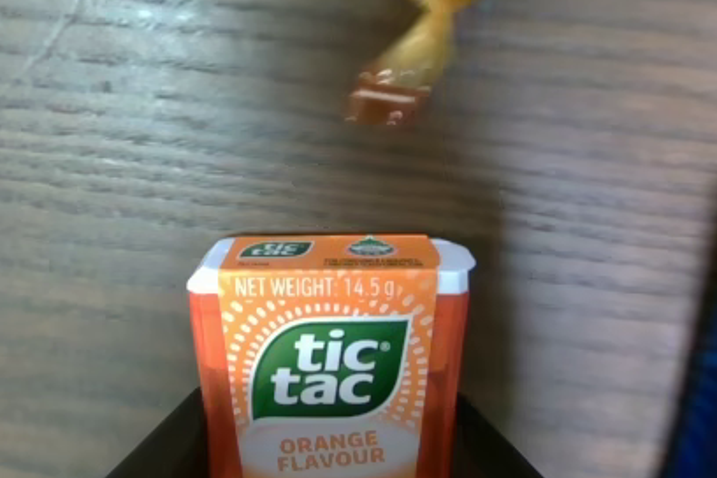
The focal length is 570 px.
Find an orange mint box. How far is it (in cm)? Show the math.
Location: (327, 311)
Edge pixels: (202, 383), (457, 383)
Apparent size = 457 − 202 = 255 px
True size ≈ 3.2 cm
Distance from the camera = focal length × true size / apparent size = 570 × 3.2 / 255 = 7.2 cm
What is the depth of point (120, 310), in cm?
9.2
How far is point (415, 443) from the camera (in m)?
0.07
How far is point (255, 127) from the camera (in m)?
0.08
